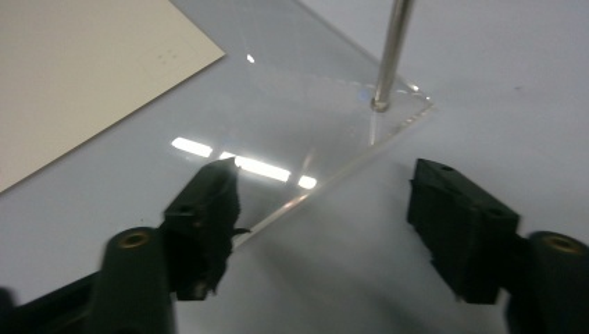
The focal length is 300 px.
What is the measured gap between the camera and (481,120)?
0.13m

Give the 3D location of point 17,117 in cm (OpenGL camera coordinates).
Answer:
(-14.5, 2.6, -15.7)

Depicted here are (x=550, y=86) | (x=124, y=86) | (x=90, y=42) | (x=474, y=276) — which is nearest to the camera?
(x=474, y=276)

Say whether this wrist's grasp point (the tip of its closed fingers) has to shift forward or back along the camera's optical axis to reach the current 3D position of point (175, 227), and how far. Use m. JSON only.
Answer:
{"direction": "back", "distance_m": 0.047}

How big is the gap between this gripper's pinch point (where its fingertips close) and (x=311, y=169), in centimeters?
1.3

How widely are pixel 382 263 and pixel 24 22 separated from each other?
0.27 metres

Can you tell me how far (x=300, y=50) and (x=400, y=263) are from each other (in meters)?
0.11

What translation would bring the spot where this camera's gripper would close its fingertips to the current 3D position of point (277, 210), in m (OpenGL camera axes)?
(-0.015, -0.010, -0.004)

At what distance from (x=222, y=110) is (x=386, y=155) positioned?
7.8cm

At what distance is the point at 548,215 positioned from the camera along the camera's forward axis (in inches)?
4.12

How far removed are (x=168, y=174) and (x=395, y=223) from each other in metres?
0.10

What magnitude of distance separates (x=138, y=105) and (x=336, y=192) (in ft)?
0.36

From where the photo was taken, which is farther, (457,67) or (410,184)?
(457,67)

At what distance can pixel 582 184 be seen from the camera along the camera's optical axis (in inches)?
4.27

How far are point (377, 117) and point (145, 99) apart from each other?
0.12 metres

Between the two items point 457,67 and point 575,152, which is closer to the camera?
point 575,152

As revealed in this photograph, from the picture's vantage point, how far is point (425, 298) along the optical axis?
97mm

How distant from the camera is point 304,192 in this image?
0.12 meters

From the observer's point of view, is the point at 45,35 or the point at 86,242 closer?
the point at 86,242

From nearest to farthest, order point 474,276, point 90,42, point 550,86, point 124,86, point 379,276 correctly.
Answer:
point 474,276 < point 379,276 < point 550,86 < point 124,86 < point 90,42

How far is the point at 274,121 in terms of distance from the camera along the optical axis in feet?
0.45

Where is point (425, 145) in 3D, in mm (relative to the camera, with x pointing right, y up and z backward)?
(54, 9, -123)

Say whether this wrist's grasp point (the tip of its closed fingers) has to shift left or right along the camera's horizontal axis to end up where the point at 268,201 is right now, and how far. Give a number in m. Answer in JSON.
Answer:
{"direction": "left", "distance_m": 0.019}

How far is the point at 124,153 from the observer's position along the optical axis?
0.14 m

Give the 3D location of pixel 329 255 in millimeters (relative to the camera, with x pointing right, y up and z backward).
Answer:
(13, -31, -107)

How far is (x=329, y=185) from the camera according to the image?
0.12 metres

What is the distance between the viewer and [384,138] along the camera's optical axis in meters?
0.13
